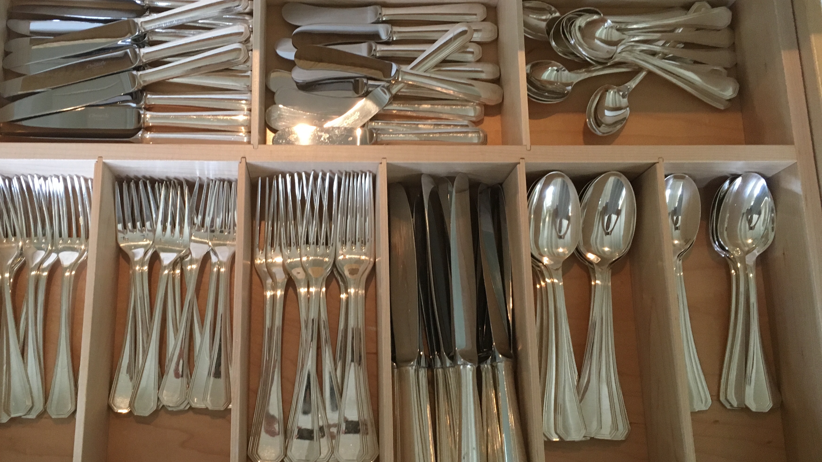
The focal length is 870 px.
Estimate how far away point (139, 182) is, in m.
0.63
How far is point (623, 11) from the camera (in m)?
0.69
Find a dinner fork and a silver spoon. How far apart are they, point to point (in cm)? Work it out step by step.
Dinner fork: at (355, 350), depth ≈ 60.7 cm
Silver spoon: at (555, 324), depth ≈ 61.4 cm
Difference across the image ≈ 14.3 cm
Depth difference = 61.4 − 60.7 = 0.7 cm
Total distance = √(difference across the image² + depth difference²) = √(14.3² + 0.7²) = 14.3 cm
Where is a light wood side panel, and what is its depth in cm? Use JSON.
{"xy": [240, 362], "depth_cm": 55.6}
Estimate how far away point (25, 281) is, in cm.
63.1
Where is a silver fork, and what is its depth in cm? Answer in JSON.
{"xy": [305, 380], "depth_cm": 59.9}
